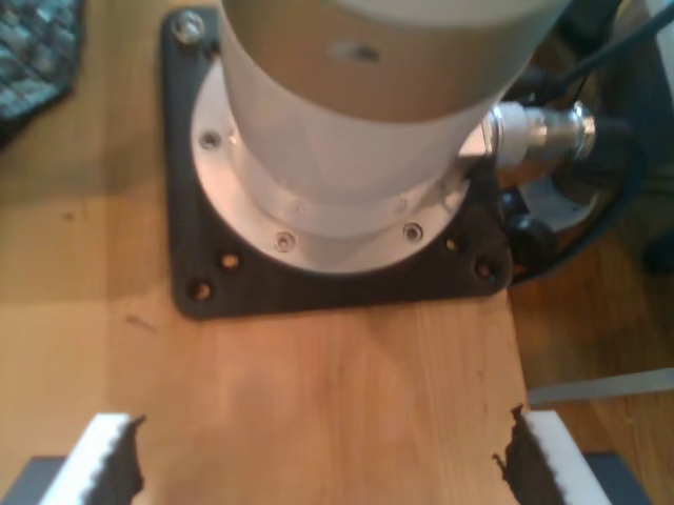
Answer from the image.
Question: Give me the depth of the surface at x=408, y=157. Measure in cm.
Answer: 16.2 centimetres.

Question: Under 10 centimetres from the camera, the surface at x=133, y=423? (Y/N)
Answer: N.

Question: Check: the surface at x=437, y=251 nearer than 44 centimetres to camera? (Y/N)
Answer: Y.

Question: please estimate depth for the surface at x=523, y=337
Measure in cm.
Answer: 109.6 centimetres.

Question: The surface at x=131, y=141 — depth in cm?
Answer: 27.9 centimetres.

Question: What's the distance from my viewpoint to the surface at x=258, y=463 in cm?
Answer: 24.9 centimetres.

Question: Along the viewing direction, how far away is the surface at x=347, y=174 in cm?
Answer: 17.6 centimetres.

